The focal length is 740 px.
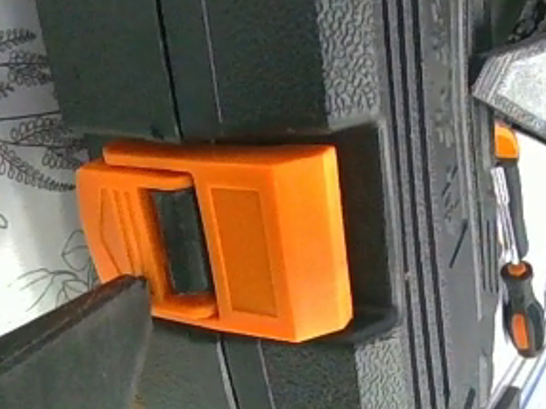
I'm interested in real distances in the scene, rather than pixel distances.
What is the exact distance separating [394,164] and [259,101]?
2.9 cm

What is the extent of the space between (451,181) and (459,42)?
3.9 centimetres

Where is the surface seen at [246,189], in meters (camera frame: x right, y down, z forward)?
(-0.004, -0.003, 0.128)

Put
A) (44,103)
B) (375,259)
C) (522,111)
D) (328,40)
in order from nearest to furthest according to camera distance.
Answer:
1. (328,40)
2. (375,259)
3. (44,103)
4. (522,111)

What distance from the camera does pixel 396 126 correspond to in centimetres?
13.9

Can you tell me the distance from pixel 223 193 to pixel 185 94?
0.73 inches

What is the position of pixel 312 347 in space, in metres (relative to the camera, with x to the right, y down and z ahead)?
(0.008, 0.027, 0.143)

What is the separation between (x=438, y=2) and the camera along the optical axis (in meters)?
0.17

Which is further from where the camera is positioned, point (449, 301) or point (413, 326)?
point (449, 301)

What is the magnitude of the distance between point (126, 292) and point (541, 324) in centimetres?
50.0

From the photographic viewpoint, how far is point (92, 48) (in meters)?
0.14

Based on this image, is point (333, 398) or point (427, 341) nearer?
point (333, 398)

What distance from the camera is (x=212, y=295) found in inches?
5.67

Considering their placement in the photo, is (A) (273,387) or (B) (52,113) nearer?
(A) (273,387)

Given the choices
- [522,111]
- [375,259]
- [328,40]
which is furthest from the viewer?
[522,111]

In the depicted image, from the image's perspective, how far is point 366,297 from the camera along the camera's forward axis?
0.14 metres

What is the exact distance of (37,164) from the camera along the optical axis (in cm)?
17.1

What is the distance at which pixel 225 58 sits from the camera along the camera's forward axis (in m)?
0.13

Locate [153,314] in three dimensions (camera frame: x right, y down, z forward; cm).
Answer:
(-2.3, 2.2, 15.4)

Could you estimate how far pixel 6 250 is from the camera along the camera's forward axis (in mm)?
166

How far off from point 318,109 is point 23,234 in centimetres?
8.0

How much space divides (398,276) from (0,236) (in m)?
0.08

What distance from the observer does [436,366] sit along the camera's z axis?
17.7 centimetres
